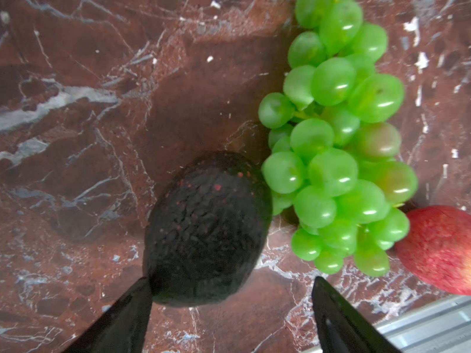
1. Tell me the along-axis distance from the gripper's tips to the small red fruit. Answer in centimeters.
3.1 centimetres
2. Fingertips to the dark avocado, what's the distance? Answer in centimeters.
3.9 centimetres
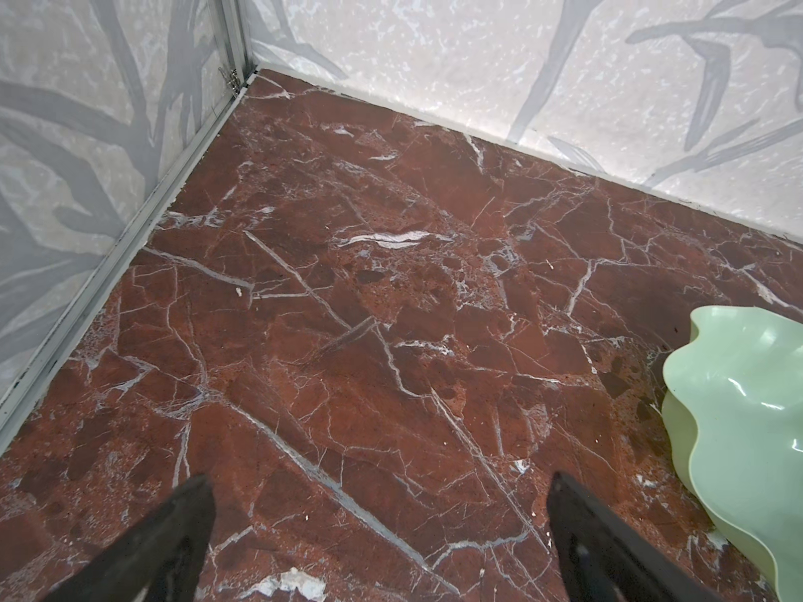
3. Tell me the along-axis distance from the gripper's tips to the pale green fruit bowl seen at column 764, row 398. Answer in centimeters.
18.5 centimetres
